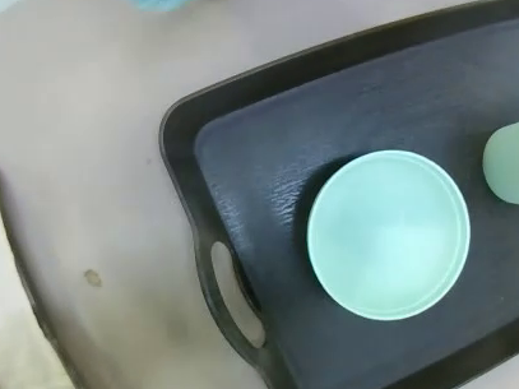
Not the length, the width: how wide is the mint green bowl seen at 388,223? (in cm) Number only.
12.0
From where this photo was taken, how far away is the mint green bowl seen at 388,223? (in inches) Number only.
13.0
